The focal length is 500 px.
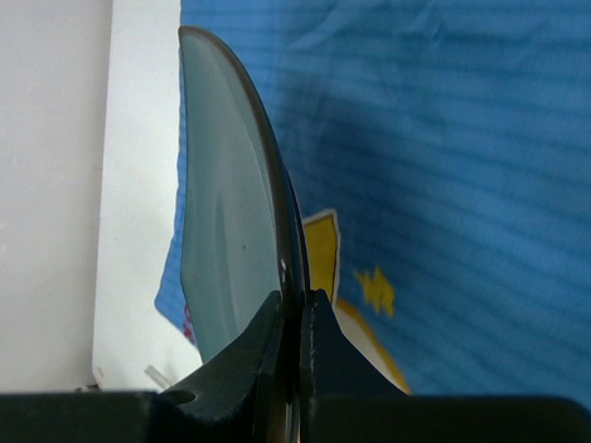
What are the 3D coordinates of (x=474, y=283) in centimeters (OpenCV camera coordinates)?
(7.7, 2.7, 21.0)

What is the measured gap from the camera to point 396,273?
245 mm

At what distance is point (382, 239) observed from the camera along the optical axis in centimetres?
25.0

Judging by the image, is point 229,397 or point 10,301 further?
point 10,301

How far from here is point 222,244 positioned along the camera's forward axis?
0.704 feet

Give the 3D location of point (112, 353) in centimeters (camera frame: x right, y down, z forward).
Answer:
(-24.4, 17.6, 67.1)

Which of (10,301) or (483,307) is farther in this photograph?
(10,301)

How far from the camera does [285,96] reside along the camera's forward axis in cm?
31.5

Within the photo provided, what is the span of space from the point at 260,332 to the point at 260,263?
2.61 inches

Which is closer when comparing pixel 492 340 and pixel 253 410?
pixel 253 410

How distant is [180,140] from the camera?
445 mm

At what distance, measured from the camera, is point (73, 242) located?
28.09 inches

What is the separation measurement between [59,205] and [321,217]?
20.68 inches

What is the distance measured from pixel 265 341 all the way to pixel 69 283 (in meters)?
0.714

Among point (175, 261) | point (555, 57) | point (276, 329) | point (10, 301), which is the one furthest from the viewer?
point (10, 301)

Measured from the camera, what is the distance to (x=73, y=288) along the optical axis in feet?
2.421

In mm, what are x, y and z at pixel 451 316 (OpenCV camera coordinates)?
(71, 43, 221)

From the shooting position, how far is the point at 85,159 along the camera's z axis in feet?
2.237

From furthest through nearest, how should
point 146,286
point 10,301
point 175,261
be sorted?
point 10,301 → point 146,286 → point 175,261

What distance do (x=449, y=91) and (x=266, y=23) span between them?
15.9 centimetres

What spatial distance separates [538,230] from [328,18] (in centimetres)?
16.2

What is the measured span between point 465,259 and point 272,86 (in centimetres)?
18.1

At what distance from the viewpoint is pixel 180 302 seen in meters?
0.453
